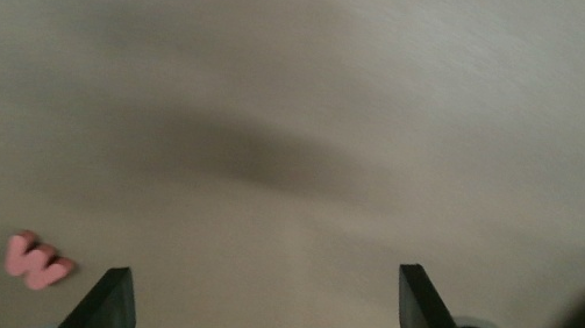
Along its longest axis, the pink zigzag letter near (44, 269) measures 3.4 cm.
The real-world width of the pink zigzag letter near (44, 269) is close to 2.2 cm.
